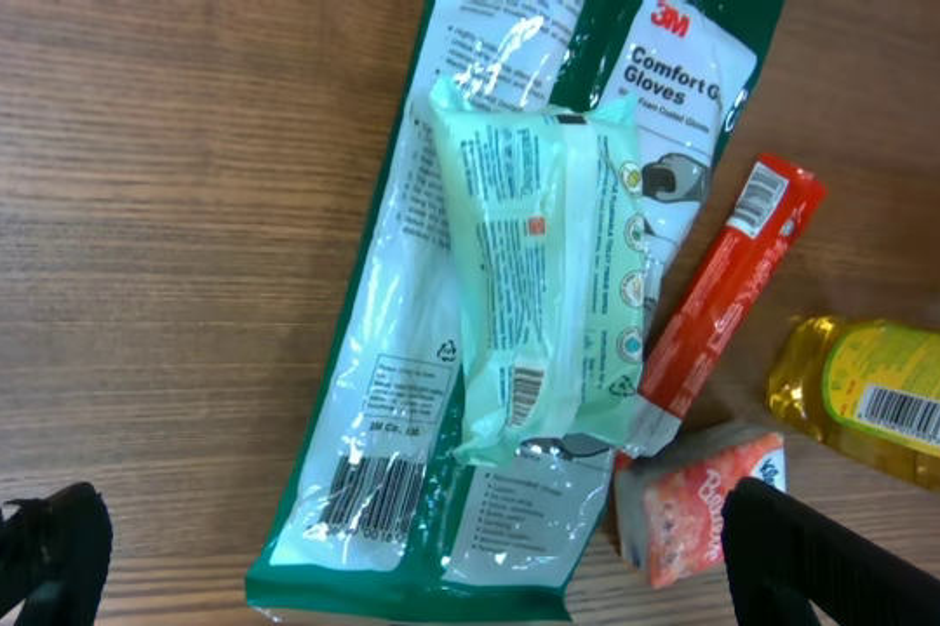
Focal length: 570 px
the bottle at [872, 393] sideways distance from gripper: 0.181 m to the right
the bottle at [872, 393] offset from fingertips along pointing direction: 0.121 m
